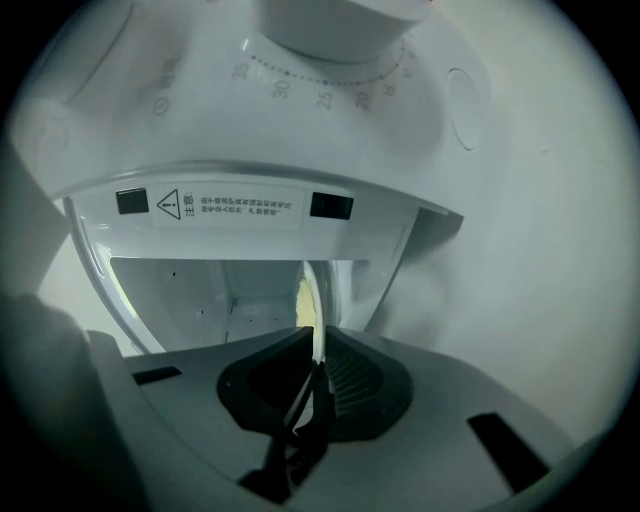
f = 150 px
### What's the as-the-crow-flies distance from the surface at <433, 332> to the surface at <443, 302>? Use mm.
26 millimetres.

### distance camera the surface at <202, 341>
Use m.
0.226 metres.

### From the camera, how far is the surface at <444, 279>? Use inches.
3.6 inches.

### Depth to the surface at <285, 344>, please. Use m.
0.075 metres.

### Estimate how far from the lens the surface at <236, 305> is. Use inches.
14.9 inches.

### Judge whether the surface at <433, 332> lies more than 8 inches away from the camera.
No.

